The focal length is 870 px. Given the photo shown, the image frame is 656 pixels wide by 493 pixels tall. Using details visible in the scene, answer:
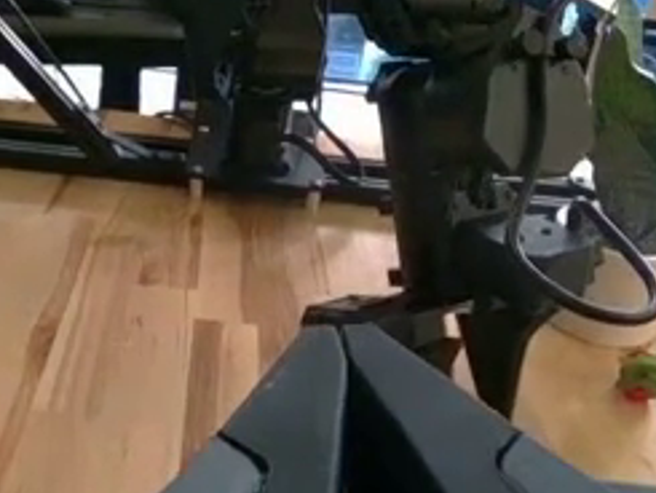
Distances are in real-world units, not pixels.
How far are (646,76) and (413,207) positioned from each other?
19.7cm

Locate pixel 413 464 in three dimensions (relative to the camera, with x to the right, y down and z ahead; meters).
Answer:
(0.007, 0.018, 0.072)

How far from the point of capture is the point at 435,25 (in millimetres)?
446

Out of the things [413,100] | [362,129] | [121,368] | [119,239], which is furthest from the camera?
[362,129]

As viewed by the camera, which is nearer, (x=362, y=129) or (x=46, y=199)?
(x=46, y=199)

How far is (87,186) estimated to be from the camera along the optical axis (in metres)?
0.757

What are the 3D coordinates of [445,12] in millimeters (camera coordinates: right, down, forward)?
(61, -123, 452)

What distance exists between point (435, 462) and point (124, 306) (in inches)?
21.56

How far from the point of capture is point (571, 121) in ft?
1.371

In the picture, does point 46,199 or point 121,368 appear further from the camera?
point 46,199

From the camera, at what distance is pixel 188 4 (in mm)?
1031

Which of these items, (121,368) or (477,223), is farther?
(121,368)

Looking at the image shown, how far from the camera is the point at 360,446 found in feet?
0.292

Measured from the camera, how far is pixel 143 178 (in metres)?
0.780

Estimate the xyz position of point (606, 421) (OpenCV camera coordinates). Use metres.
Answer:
(0.176, 0.111, 0.567)

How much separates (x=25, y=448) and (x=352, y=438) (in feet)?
1.360

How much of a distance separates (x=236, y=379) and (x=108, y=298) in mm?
122

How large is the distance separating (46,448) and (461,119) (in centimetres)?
27.8

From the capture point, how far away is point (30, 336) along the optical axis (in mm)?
546

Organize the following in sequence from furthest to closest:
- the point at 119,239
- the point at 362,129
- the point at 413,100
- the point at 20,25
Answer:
the point at 362,129 → the point at 20,25 → the point at 119,239 → the point at 413,100

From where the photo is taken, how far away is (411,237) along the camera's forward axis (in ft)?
1.561

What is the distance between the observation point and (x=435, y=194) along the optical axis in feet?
1.525

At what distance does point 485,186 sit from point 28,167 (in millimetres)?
472
